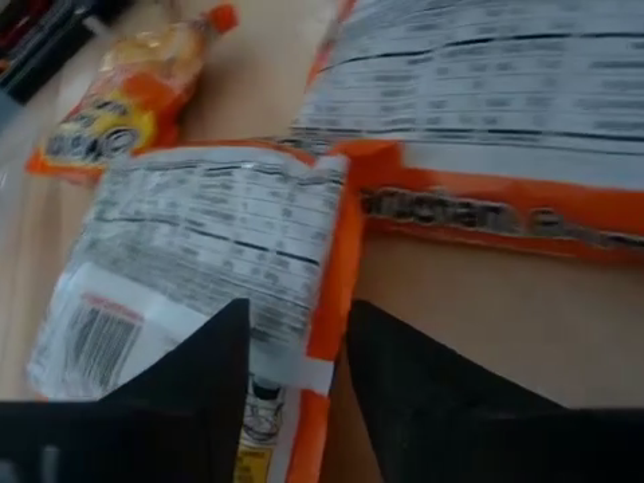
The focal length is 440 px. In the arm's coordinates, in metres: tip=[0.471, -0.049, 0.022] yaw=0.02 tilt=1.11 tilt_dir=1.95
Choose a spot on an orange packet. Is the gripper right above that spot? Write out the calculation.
Orange packet: pixel (121, 121)
Going straight down, the gripper lands at: (306, 321)
Gap right in the image: about -0.086 m
Gap up in the image: about 0.129 m
Image right, in the arm's axes = (cos(yaw), sin(yaw)) = (cos(0.02), sin(0.02)) = (1.000, 0.020)
Image up, in the arm's axes = (-sin(yaw), cos(yaw)) = (-0.020, 1.000)
Move = gap right * image right + gap up * image up = -0.086 * (1.000, 0.020) + 0.129 * (-0.020, 1.000) = (-0.089, 0.127) m
Goal = tip + move = (0.471, -0.049) + (-0.089, 0.127) = (0.382, 0.078) m
Distance to move = sqrt((-0.089)^2 + 0.127^2) = 0.155 m
Lined up (within 0.02 m)? 0.155 >= 0.02, so no
